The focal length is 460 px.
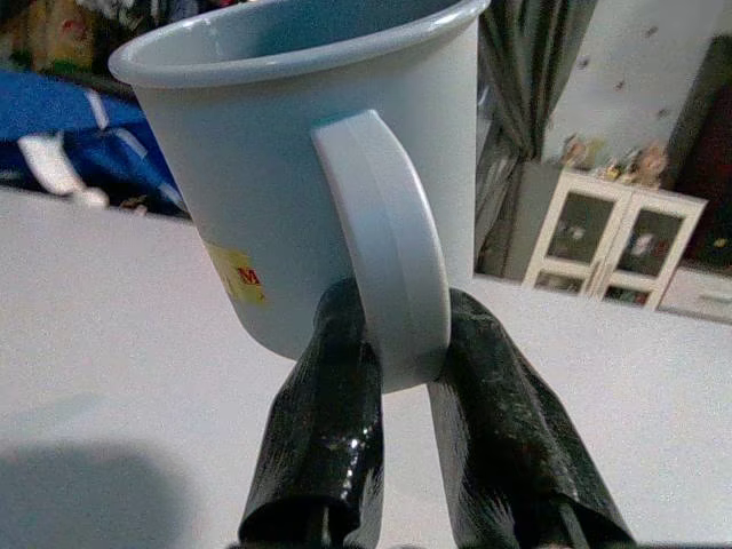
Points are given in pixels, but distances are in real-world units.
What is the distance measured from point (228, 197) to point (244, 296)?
3.3 cm

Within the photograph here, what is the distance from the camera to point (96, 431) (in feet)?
0.717

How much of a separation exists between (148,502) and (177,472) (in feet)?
0.060

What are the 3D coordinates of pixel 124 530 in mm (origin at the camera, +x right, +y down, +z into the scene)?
(-93, 100, 178)

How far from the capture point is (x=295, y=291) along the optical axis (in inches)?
4.29

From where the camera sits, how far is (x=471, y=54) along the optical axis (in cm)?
10.0

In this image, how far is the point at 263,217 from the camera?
0.097m

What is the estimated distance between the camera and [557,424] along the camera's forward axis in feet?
0.203

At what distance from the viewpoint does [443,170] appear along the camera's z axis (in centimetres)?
10.3

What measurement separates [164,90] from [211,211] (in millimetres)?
28

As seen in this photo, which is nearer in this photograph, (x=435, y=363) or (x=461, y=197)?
(x=435, y=363)

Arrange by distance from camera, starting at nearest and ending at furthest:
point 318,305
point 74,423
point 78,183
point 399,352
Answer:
point 399,352 → point 318,305 → point 74,423 → point 78,183

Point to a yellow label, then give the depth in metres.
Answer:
(238, 277), 0.117 metres

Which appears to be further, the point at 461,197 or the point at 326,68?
the point at 461,197

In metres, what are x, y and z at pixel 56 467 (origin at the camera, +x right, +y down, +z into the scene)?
(-0.132, 0.084, 0.196)

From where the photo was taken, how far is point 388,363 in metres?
0.073

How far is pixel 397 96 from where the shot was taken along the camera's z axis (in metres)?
0.083

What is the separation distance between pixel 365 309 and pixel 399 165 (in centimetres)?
2.3
